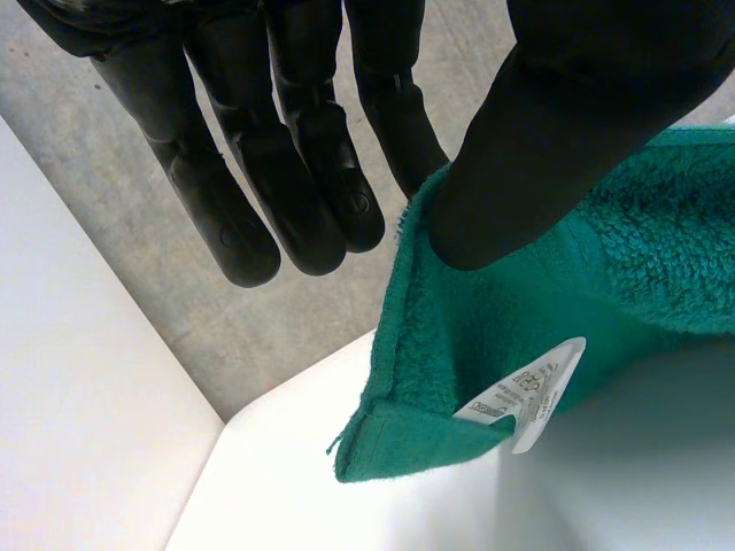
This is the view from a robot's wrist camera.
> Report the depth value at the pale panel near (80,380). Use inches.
17.4
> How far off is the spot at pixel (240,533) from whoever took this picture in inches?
15.1
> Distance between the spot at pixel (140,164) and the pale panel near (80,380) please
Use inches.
11.7
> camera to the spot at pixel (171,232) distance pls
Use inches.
24.3
